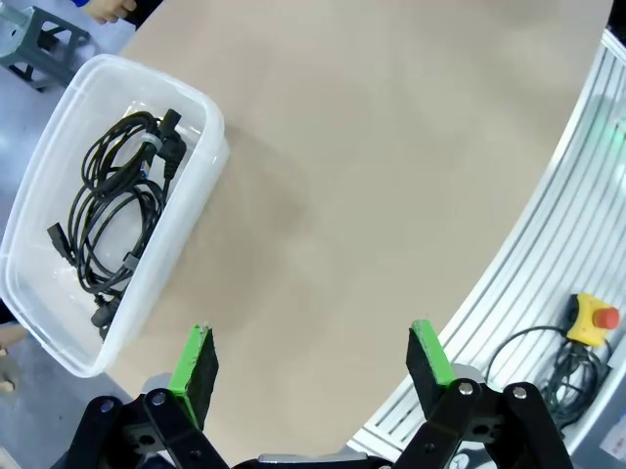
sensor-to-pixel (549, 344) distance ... 52 cm
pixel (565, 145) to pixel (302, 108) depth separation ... 11 cm
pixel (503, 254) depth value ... 53 cm
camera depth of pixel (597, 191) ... 52 cm
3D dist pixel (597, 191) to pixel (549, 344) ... 30 cm
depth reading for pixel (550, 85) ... 39 cm
